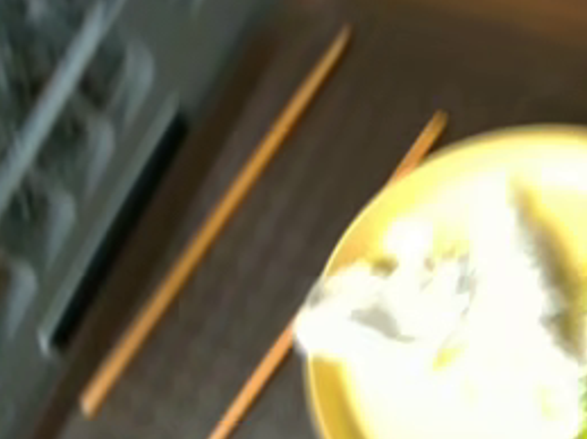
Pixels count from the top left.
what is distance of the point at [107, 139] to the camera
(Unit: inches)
14.1
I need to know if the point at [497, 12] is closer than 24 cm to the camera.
nope
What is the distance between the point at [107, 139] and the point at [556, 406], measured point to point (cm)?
23.6
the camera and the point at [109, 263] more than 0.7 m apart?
nope
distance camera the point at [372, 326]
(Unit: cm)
33.1
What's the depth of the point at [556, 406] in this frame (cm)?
30.5
